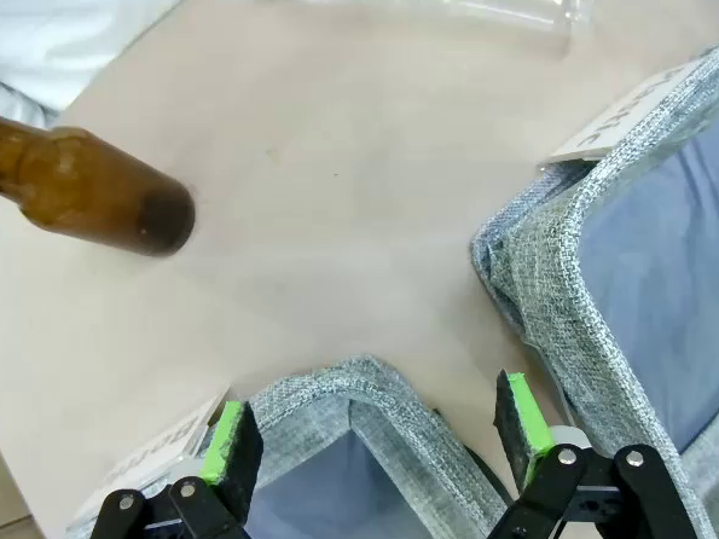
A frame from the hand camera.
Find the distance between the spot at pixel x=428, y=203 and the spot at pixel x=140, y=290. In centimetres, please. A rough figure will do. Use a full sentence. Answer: The spot at pixel x=428, y=203 and the spot at pixel x=140, y=290 sit about 20 cm from each other.
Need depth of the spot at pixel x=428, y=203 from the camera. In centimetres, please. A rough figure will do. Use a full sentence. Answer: Relative to the camera, the spot at pixel x=428, y=203 sits at a depth of 25 cm.
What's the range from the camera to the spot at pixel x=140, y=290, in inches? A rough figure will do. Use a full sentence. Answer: The estimated depth of the spot at pixel x=140, y=290 from the camera is 11 in.
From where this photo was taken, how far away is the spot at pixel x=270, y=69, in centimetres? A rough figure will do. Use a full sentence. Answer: The spot at pixel x=270, y=69 lies at roughly 28 cm from the camera.
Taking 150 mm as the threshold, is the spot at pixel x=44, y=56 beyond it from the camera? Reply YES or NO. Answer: YES.
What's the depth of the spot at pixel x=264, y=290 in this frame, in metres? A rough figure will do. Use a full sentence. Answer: Seen from the camera, the spot at pixel x=264, y=290 lies at a depth of 0.26 m.
